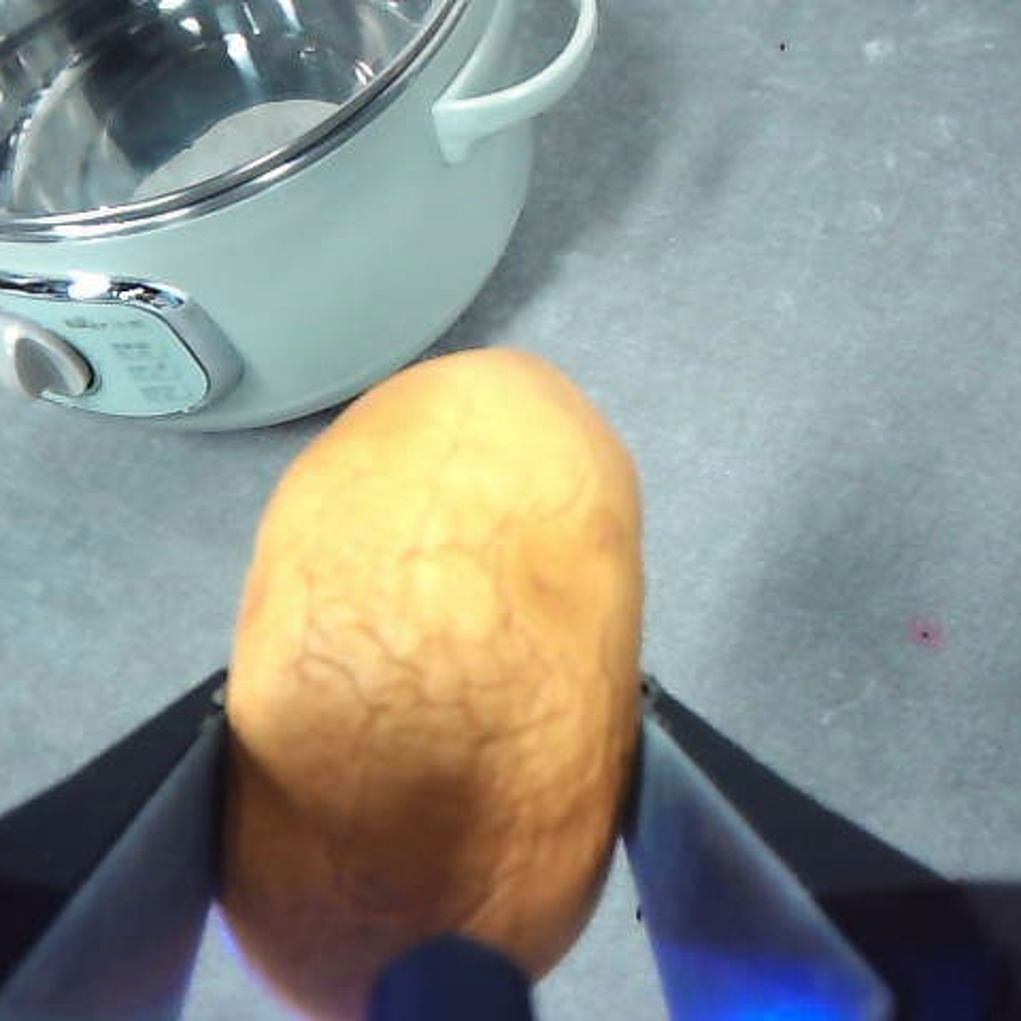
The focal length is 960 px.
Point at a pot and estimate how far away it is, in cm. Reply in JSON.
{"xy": [203, 213], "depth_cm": 27.6}
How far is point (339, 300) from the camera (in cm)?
32.4
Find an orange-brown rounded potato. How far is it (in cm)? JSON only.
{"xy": [434, 679], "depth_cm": 9.4}
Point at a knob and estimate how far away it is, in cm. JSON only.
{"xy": [32, 360], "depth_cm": 32.5}
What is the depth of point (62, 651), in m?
0.368
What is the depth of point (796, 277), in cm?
38.4
